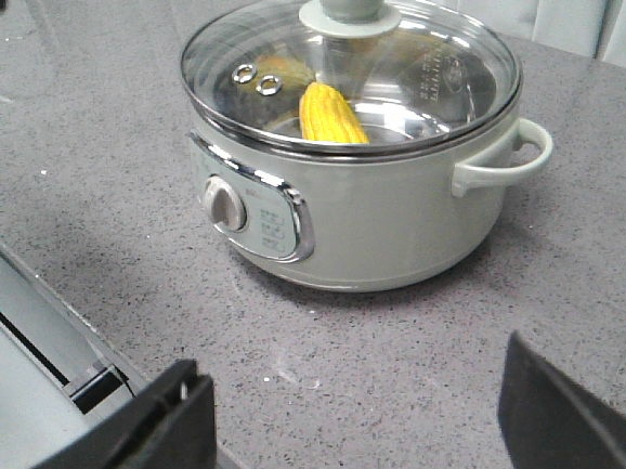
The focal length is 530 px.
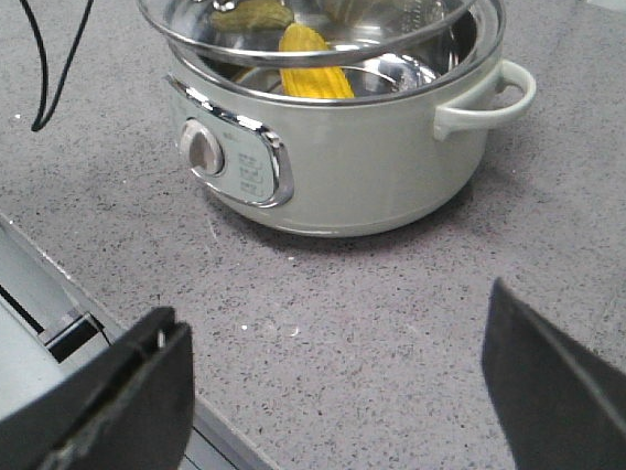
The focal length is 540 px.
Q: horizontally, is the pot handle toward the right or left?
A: right
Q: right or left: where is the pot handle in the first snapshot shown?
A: right
